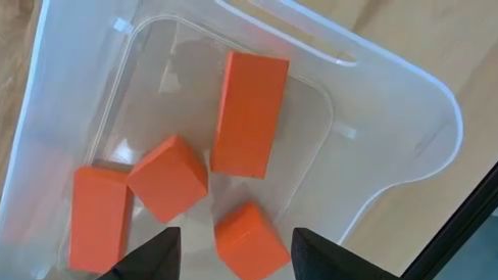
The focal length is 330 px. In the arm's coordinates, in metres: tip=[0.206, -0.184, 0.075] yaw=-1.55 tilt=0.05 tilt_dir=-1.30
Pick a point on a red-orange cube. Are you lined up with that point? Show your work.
Red-orange cube: pixel (253, 253)
Where the gripper would land: (224, 178)
Offset right in the image ~ 0.015 m
Offset up in the image ~ -0.038 m
Image right, in the arm's axes = (cos(yaw), sin(yaw)) = (cos(-1.55), sin(-1.55)) = (0.021, -1.000)
Image up, in the arm's axes = (-sin(yaw), cos(yaw)) = (1.000, 0.021)
Move = offset right * image right + offset up * image up = 0.015 * (0.021, -1.000) + (-0.038) * (1.000, 0.021) = (-0.038, -0.016) m
New position = tip + move = (0.206, -0.184) + (-0.038, -0.016) = (0.168, -0.200) m
Length of the move = sqrt((-0.038)**2 + (-0.016)**2) = 0.041 m
Lined up (within 0.02 m)? 0.041 >= 0.02, so no
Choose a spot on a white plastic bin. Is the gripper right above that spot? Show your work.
White plastic bin: pixel (129, 64)
Where the gripper would land: (224, 178)
Offset right in the image ~ -0.049 m
Offset up in the image ~ 0.058 m
Image right, in the arm's axes = (cos(yaw), sin(yaw)) = (cos(-1.55), sin(-1.55)) = (0.021, -1.000)
Image up, in the arm's axes = (-sin(yaw), cos(yaw)) = (1.000, 0.021)
Move = offset right * image right + offset up * image up = -0.049 * (0.021, -1.000) + 0.058 * (1.000, 0.021) = (0.057, 0.050) m
New position = tip + move = (0.206, -0.184) + (0.057, 0.050) = (0.263, -0.134) m
Length of the move = sqrt(0.057**2 + 0.050**2) = 0.076 m
Lined up (within 0.02 m)? 0.076 >= 0.02, so no
